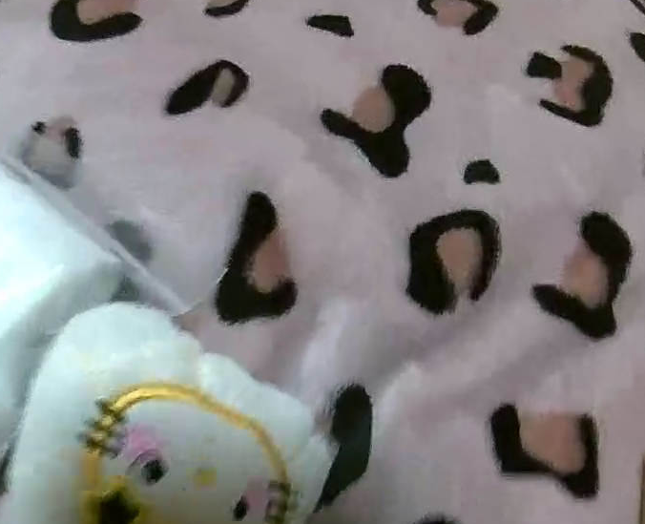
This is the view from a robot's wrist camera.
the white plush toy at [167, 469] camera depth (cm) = 9.1
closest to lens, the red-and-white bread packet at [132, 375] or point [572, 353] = red-and-white bread packet not found
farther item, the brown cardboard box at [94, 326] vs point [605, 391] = no brown cardboard box in view
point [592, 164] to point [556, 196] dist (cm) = 2.0
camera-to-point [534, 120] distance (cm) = 16.6
